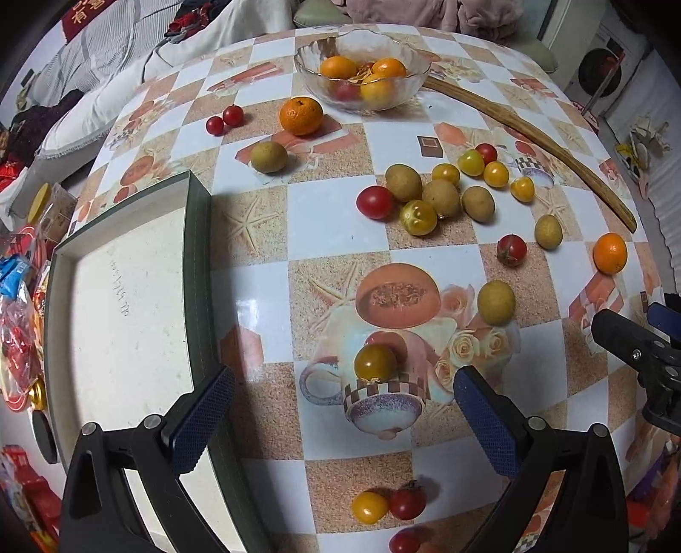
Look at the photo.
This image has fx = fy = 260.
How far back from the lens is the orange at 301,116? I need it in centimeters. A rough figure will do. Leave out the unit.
17
